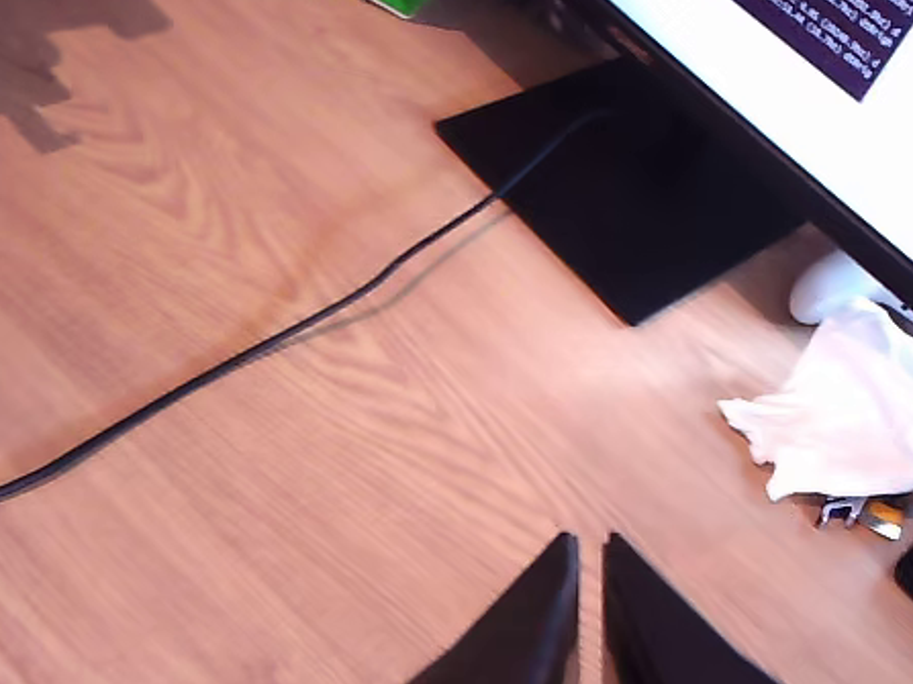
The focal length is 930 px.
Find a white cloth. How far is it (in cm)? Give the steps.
Location: (873, 417)
Endpoints: (805, 353), (911, 489)
Size in the image = √((911 − 805)² + (489 − 353)²) = 172 px
Real size ≈ 8.8 cm
Distance = focal length × real size ÷ size in the image = 930 × 8.8 ÷ 172 = 47.6 cm
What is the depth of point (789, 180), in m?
0.46
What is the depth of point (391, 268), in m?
0.49
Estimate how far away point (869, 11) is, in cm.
40.5
